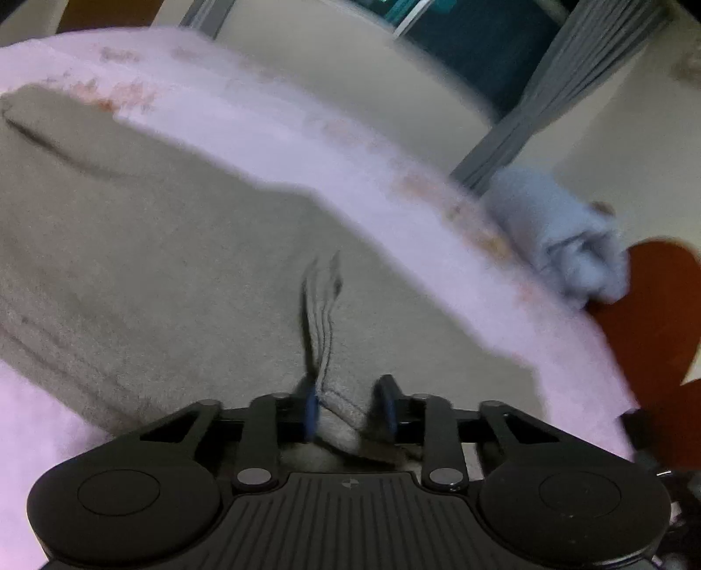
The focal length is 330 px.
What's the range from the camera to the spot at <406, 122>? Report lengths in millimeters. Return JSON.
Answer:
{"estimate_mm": 1561}
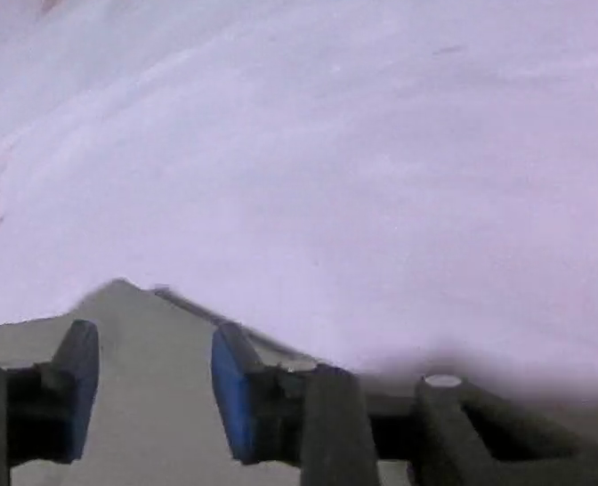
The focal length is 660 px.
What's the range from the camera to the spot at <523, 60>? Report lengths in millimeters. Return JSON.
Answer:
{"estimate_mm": 277}
